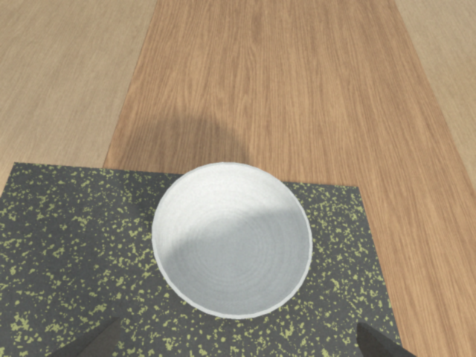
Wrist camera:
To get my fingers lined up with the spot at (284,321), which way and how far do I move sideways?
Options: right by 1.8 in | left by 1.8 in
right by 1.8 in
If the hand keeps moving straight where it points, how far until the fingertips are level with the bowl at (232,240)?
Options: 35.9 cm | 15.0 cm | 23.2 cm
23.2 cm
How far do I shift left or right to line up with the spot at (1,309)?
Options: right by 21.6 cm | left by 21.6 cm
left by 21.6 cm
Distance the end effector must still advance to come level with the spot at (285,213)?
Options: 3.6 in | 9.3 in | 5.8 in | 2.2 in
9.3 in
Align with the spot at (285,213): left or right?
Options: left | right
right
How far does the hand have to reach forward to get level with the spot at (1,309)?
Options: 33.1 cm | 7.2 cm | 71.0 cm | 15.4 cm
15.4 cm
